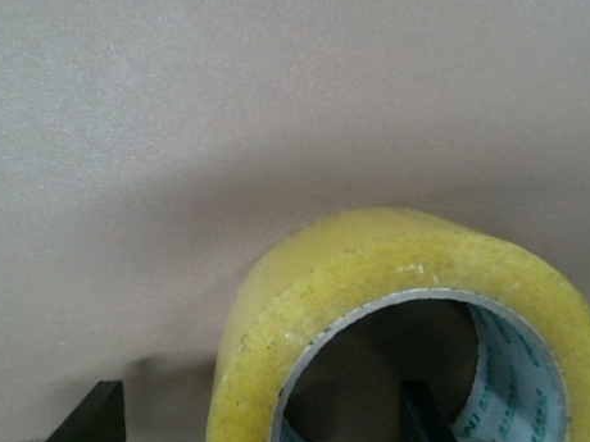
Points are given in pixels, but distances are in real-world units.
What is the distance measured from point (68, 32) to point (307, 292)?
109mm

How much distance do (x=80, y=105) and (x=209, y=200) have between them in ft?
0.162

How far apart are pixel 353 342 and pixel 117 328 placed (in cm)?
7.8

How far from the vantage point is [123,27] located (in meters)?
0.151

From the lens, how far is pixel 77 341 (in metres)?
0.162

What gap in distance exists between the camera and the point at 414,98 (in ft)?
0.536

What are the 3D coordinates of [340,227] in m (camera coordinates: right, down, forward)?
(0.013, 0.002, 0.143)

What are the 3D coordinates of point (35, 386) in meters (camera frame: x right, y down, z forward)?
(-0.085, 0.054, 0.163)

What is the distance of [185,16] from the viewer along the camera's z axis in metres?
0.152

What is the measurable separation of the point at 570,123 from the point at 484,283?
88mm

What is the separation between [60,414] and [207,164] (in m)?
0.096

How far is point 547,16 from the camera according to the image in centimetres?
16.4

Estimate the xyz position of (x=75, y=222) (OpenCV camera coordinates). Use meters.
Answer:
(-0.070, 0.000, 0.157)

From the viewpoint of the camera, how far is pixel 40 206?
155 mm

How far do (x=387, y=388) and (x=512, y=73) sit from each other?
11.6 cm

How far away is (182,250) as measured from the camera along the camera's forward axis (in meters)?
0.162

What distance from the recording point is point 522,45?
0.165m

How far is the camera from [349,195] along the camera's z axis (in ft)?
0.543

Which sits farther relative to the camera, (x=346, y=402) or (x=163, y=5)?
(x=346, y=402)
